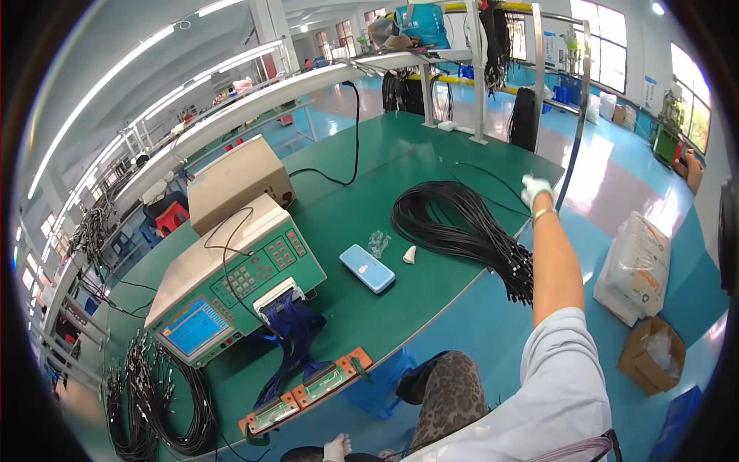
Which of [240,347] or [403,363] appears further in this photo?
[403,363]

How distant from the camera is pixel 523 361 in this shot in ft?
0.831

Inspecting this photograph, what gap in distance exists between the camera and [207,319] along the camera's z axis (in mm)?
373

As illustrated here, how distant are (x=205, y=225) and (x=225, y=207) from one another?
10.1cm

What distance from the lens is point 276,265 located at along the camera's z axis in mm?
431

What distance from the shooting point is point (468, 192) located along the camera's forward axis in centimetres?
71.2

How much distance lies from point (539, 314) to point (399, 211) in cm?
51.9

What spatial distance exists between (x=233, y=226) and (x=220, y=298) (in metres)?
0.258

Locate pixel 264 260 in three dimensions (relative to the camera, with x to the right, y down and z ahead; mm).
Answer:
(-216, 46, 415)

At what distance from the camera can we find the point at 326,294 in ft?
1.897

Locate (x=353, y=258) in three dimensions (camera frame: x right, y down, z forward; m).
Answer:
(-0.061, 0.058, 0.610)

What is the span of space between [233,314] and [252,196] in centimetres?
49.6

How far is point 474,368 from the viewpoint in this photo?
527mm

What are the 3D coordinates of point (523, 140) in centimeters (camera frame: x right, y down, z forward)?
(78.8, -51.6, 101.1)

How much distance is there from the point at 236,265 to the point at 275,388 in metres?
0.279

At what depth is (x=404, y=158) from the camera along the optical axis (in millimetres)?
1005

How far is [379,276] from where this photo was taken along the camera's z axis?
555mm

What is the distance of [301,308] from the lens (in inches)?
17.11

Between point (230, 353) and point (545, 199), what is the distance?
807mm
